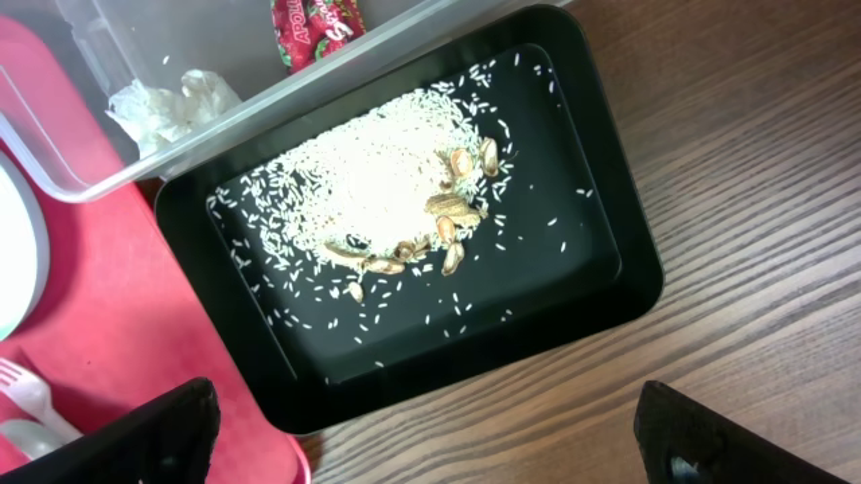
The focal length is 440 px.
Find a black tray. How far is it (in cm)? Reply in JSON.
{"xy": [575, 291], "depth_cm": 29.6}
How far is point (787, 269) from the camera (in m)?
0.284
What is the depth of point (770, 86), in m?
0.261
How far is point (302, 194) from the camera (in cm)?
29.3
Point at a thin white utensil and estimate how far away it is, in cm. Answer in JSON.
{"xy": [24, 387], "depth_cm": 34.0}
